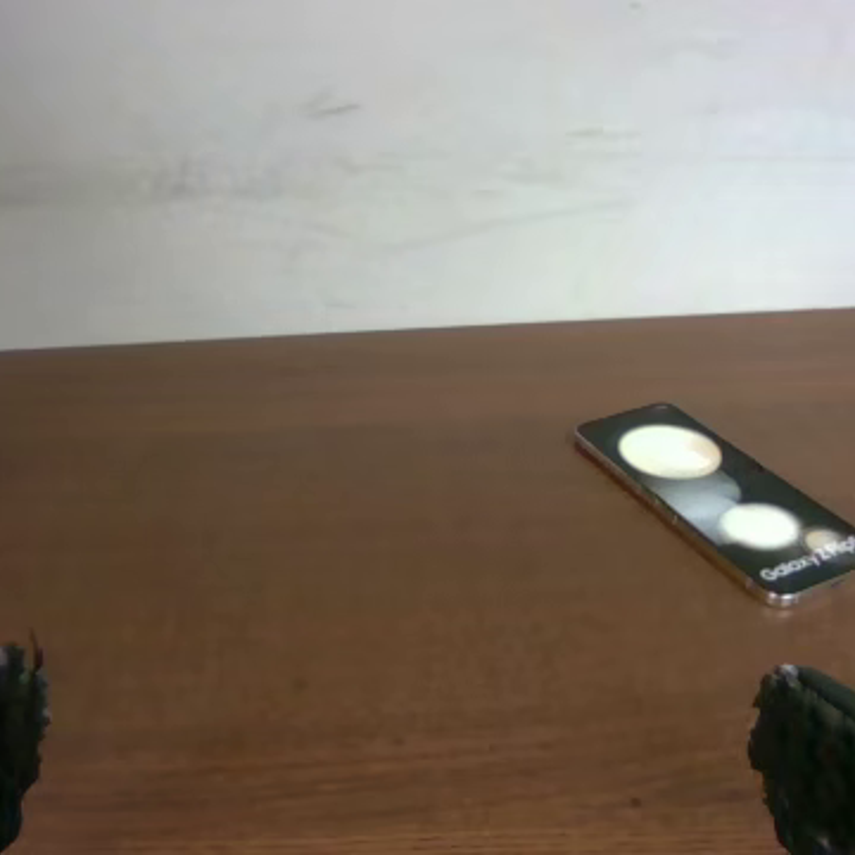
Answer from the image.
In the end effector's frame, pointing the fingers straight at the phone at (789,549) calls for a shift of 17.7 centimetres right and 13.9 centimetres down.
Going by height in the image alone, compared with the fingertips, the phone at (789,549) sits higher.
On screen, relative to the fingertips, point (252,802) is lower.
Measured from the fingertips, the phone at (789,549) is 32.1 centimetres away.
